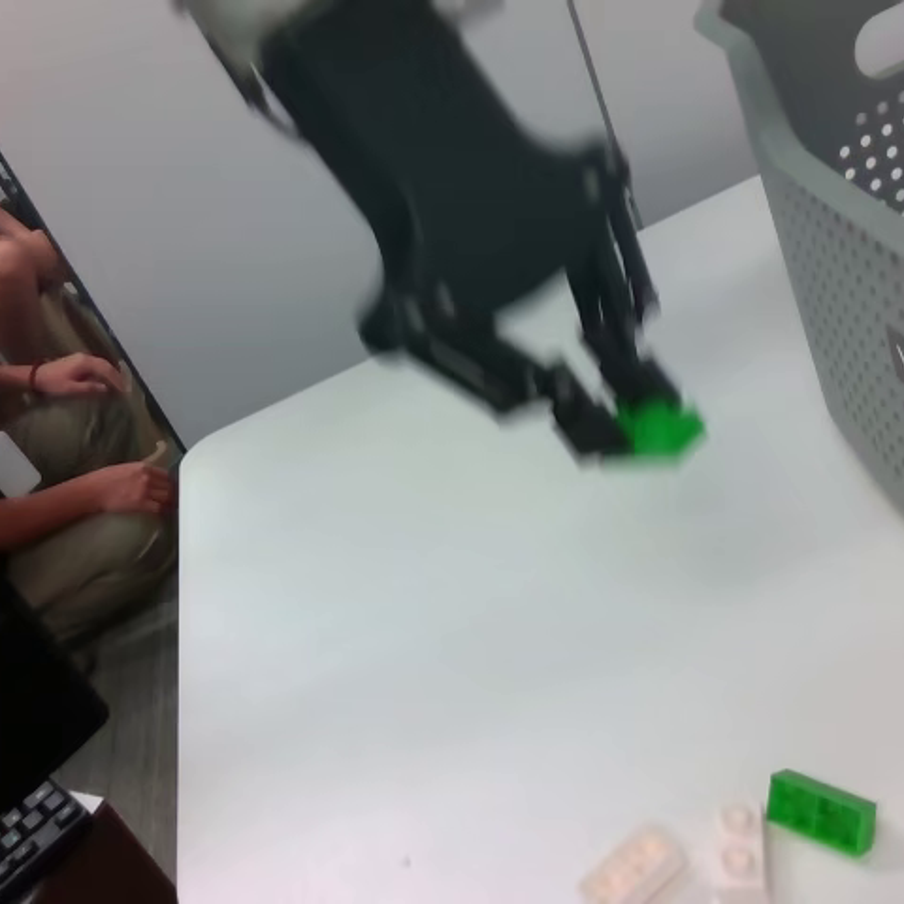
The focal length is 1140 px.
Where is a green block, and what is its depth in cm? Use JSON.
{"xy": [810, 808], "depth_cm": 36.2}
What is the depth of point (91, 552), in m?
1.956
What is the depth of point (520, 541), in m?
0.537
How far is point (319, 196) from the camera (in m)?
0.825
